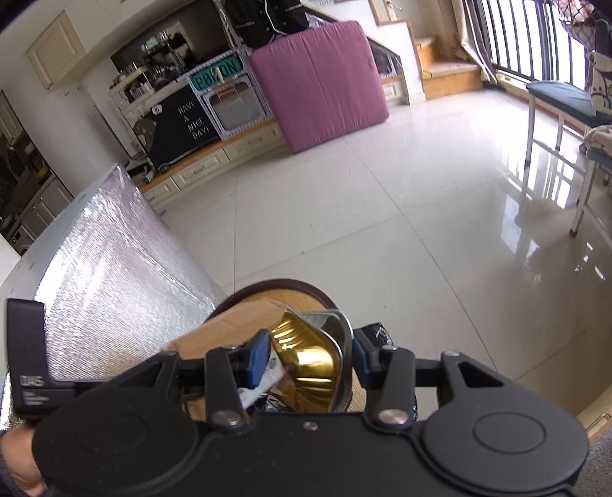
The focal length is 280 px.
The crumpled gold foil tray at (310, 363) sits 0.12 metres from the camera.
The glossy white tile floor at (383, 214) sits 1.19 metres from the camera.
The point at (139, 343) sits 0.40 metres from the camera.
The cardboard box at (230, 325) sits 0.22 metres from the camera.
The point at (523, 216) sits 0.92 metres from the camera.
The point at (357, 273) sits 1.04 metres from the camera.
